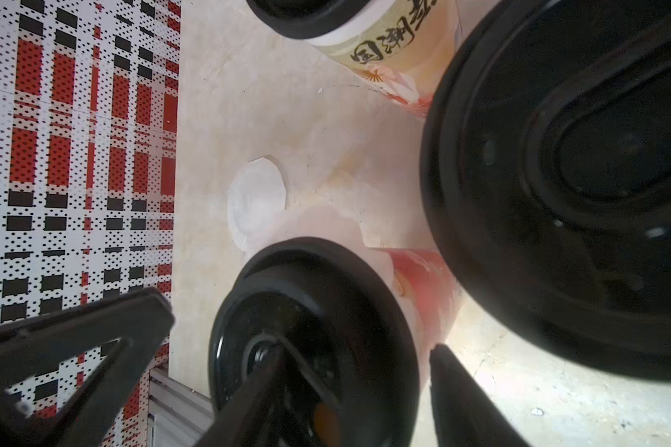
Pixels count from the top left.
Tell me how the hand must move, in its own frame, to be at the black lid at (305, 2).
You'd move 21mm left, 108mm up and 66mm forward.

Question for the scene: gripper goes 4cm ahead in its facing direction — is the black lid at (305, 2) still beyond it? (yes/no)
Yes

